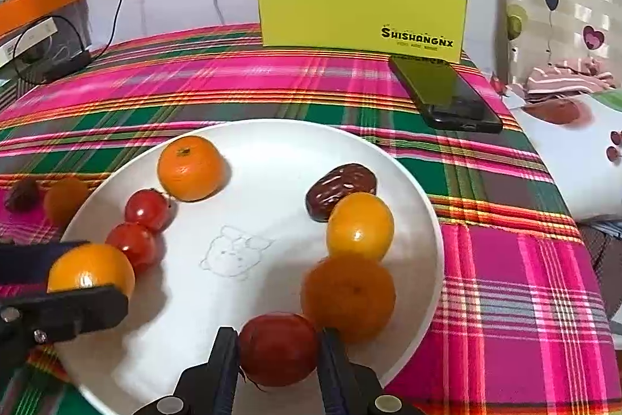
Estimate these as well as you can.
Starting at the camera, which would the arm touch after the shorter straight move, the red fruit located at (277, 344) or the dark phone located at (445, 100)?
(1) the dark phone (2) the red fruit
(2) the red fruit
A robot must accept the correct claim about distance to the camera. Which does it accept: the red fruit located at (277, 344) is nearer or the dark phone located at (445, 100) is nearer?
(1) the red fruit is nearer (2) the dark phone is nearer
(1) the red fruit is nearer
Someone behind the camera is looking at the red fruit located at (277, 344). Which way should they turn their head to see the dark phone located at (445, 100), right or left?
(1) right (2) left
(1) right
